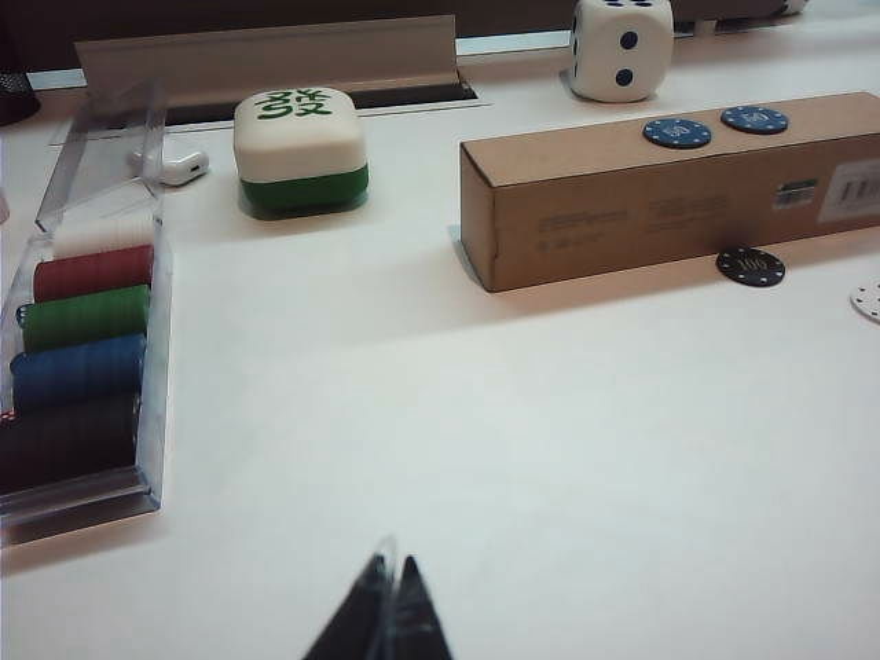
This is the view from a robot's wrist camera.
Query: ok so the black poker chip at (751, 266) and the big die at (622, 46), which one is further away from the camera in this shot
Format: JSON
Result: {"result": "big die"}
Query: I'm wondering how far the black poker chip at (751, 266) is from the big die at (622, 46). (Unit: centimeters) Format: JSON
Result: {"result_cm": 28.5}
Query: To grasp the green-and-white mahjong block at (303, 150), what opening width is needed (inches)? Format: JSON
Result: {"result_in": 3.4}
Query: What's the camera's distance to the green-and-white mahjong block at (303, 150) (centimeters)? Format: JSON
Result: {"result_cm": 40.8}
